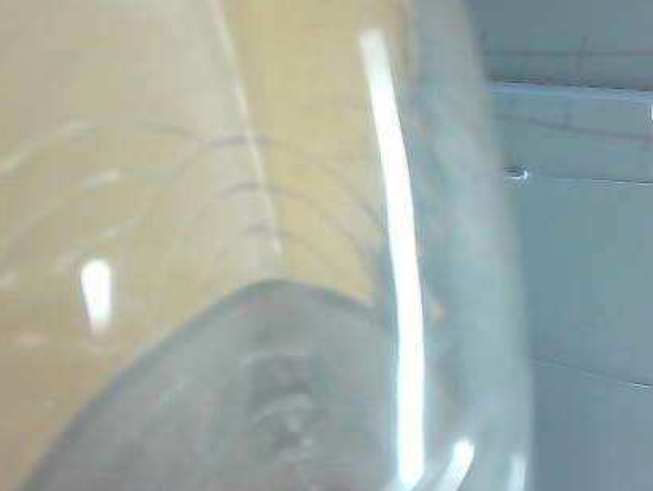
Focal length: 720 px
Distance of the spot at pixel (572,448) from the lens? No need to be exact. ~163 cm
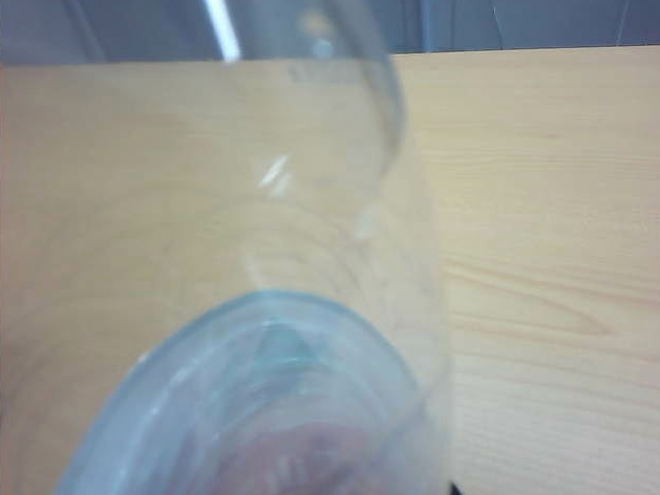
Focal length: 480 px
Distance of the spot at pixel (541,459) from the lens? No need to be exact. ~18 cm
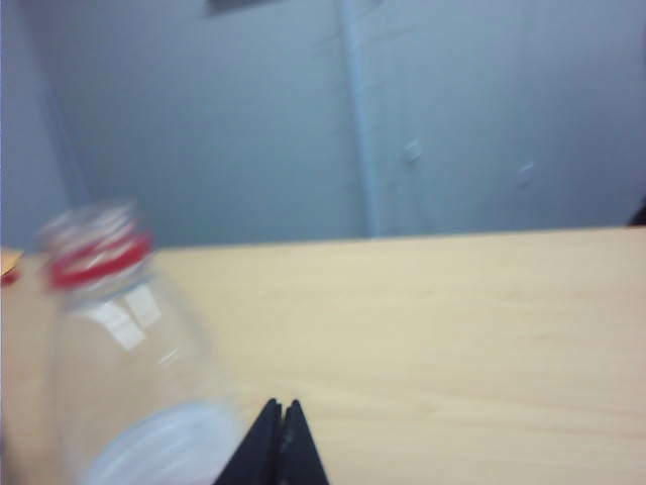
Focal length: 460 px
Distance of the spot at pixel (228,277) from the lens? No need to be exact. ~70 cm
